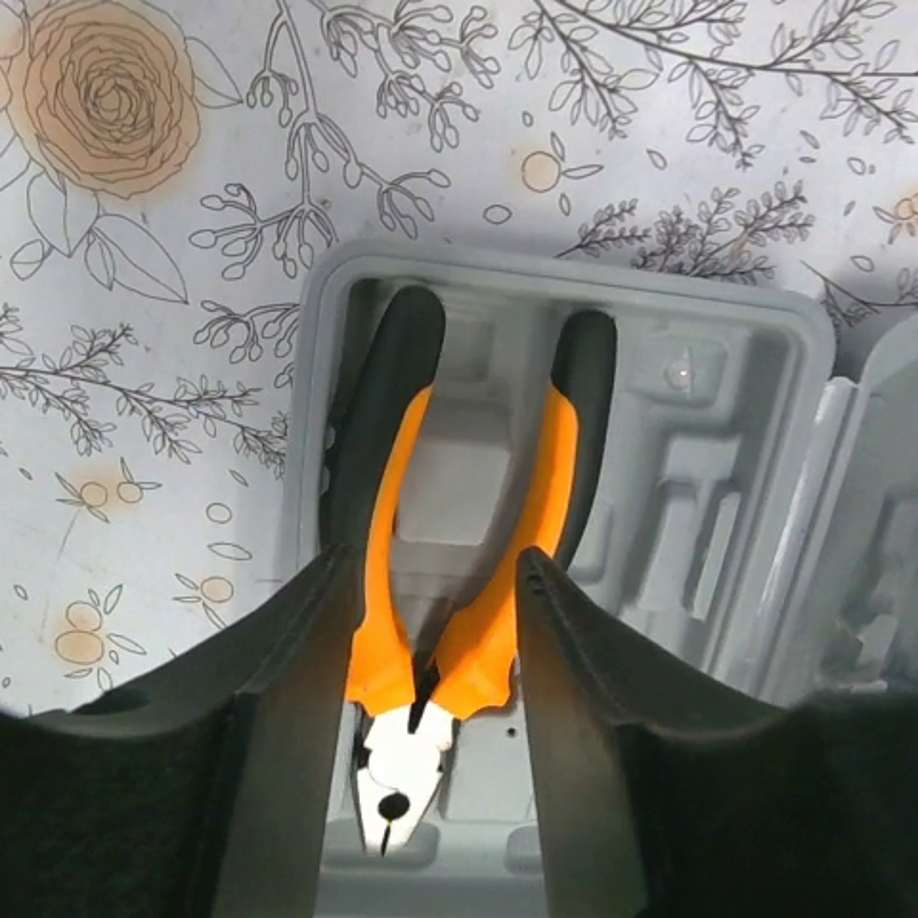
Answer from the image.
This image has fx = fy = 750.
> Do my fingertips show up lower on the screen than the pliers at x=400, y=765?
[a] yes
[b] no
b
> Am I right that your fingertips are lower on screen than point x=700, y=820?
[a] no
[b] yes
a
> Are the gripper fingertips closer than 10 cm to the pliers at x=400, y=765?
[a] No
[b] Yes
b
